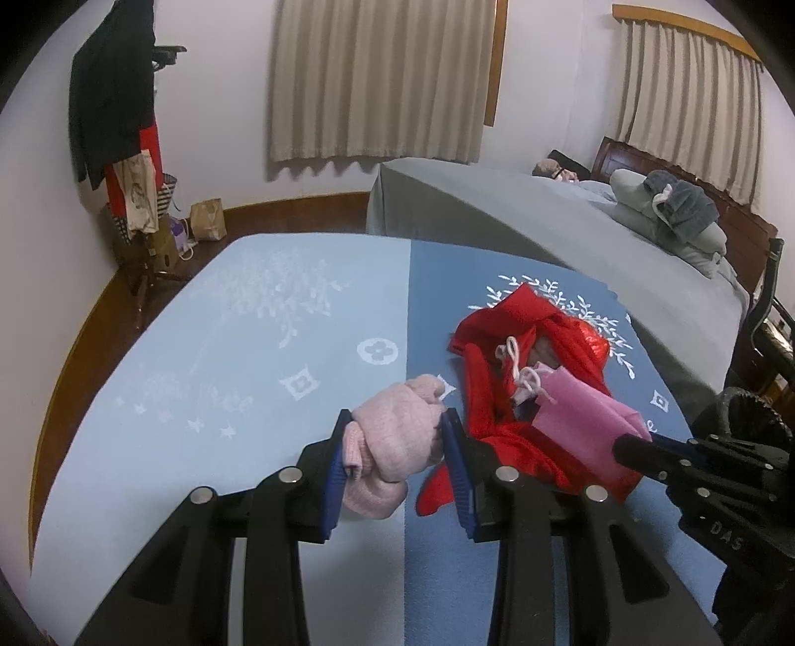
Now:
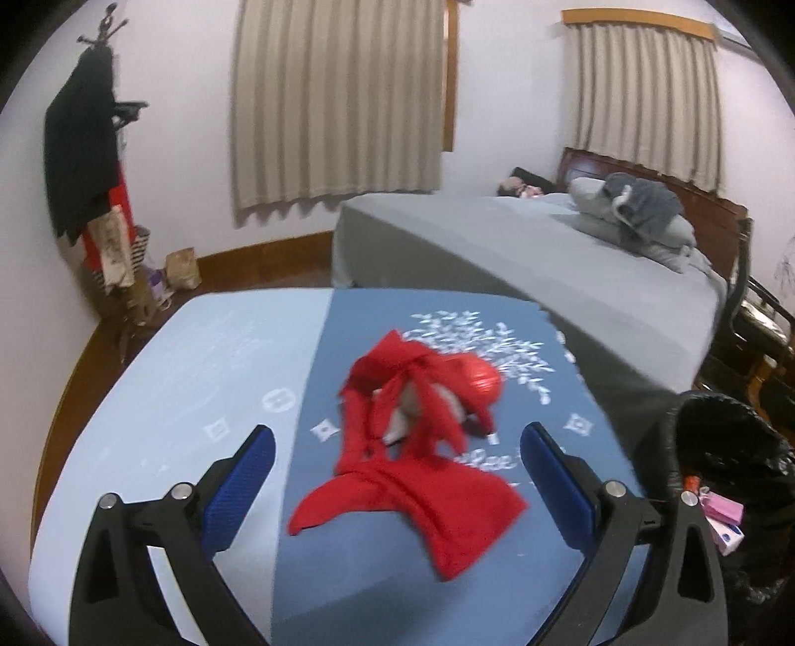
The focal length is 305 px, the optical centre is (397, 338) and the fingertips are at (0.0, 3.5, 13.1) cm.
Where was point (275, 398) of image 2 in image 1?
[373, 348]
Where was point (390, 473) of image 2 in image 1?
[531, 437]
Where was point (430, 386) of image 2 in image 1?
[566, 345]
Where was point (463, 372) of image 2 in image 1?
[583, 336]
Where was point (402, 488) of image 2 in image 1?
[545, 453]
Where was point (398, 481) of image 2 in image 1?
[541, 445]
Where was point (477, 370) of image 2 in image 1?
[591, 336]
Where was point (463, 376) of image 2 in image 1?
[584, 339]
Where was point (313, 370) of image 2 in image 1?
[411, 320]
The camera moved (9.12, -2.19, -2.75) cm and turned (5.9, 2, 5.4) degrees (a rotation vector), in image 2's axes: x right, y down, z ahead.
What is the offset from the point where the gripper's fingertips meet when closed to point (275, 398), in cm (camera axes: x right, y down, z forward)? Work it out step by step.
Same point in image 1: (373, 348)
Lens distortion: too large to triangulate
Depth ≈ 27.4 cm
Right of the camera ≈ -11.8 cm
Down from the camera ≈ 5.8 cm
Offset = (right, down, depth) − fingertips = (-11.8, 5.8, 27.4) − (0.0, 3.5, 13.1) = (-11.8, 2.3, 14.3) cm
Between the fingers? no
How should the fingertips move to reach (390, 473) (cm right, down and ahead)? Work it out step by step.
Same point in image 1: (531, 437)
Lens distortion: too large to triangulate
Depth ≈ 19.3 cm
Right of the camera ≈ -0.5 cm
Down from the camera ≈ 9.2 cm
Offset = (right, down, depth) − fingertips = (-0.5, 9.2, 19.3) − (0.0, 3.5, 13.1) = (-0.5, 5.7, 6.2) cm
Between the fingers? no
